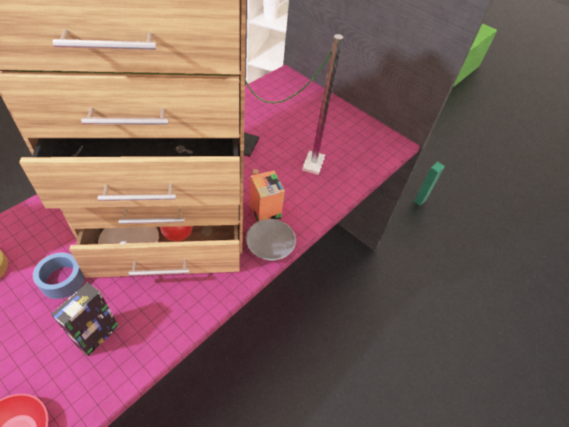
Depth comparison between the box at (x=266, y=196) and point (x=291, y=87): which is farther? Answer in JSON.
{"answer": "point (x=291, y=87)"}
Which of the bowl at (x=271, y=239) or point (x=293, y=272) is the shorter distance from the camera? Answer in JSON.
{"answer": "bowl at (x=271, y=239)"}
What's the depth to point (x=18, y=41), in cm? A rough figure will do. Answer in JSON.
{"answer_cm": 61}
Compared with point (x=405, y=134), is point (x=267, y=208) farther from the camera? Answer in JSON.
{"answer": false}
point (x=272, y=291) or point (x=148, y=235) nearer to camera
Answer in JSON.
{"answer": "point (x=148, y=235)"}
